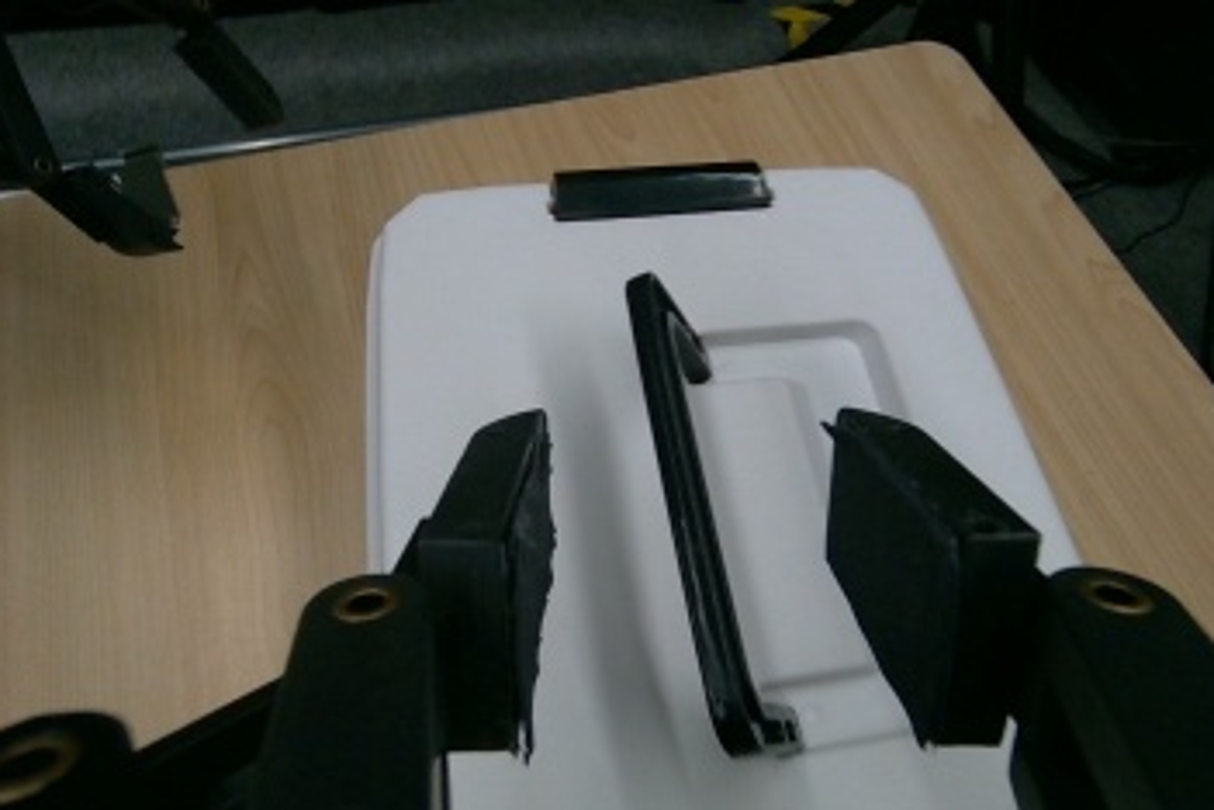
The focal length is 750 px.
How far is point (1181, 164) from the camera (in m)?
1.449
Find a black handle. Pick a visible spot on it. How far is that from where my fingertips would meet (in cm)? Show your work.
Where the fingertips would meet: at (687, 458), depth ≈ 11.2 cm
Black handle: at (755, 721), depth ≈ 13.8 cm
Ahead = object depth - fingertip depth = 13.8 - 11.2 = 2.6 cm
Right of the fingertips ≈ 1.5 cm
Down from the fingertips ≈ 5.0 cm
Total distance = sqrt(ahead^2 + right^2 + down^2) = sqrt(2.6^2 + 1.5^2 + 5.0^2) = 5.8 cm
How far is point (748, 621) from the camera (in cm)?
17.8
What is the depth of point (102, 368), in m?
0.352
